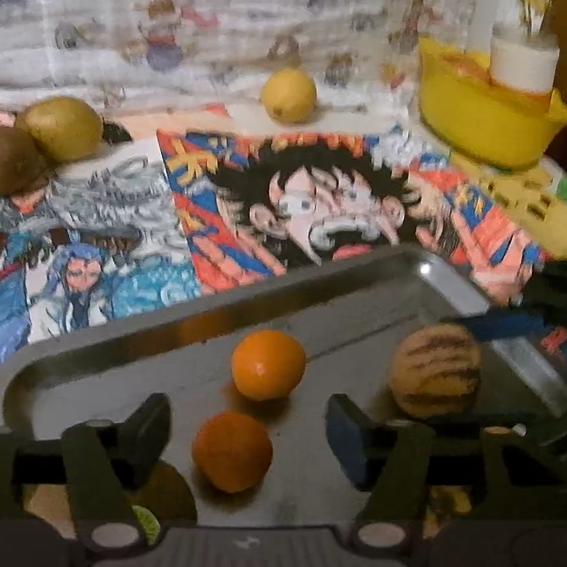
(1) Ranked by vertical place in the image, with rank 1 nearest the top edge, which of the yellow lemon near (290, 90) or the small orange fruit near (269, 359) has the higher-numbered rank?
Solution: the small orange fruit
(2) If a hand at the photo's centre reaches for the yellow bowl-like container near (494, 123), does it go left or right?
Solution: right
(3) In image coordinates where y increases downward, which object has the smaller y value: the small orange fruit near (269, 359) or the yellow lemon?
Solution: the yellow lemon
